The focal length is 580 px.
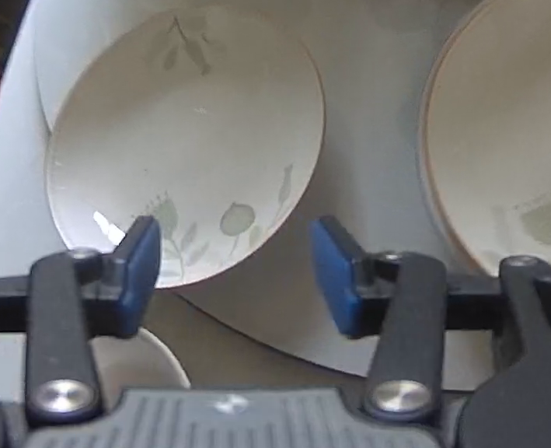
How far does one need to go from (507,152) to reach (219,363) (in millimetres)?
197

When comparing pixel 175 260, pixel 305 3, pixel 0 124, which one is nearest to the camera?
pixel 175 260

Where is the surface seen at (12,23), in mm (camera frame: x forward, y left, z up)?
(1613, 840, 609)

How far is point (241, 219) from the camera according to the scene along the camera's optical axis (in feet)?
1.106

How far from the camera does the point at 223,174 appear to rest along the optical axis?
35.1 centimetres

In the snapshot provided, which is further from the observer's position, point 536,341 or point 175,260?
point 175,260

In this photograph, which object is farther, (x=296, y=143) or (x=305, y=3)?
(x=305, y=3)

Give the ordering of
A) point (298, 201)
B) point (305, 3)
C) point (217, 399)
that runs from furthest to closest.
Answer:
point (305, 3)
point (298, 201)
point (217, 399)

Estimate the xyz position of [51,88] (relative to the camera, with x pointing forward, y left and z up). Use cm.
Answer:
(43.1, 18.1, 10.5)

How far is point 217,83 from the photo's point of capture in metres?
0.373

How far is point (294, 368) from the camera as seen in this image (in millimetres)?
320

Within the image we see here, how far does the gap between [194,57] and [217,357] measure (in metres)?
0.195

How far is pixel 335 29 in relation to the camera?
14.02 inches

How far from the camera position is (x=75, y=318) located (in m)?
0.076

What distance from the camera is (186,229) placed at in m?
0.345

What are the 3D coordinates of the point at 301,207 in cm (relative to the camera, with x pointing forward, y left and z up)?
(32.9, -1.5, 0.9)

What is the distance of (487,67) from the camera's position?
0.274 m

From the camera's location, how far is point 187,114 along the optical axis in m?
0.374

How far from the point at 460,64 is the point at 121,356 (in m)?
0.247

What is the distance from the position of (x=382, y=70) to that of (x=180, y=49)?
13.7 centimetres

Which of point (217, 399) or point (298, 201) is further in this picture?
point (298, 201)

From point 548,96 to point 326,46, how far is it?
0.148 m

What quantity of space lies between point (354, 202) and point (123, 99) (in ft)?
0.571
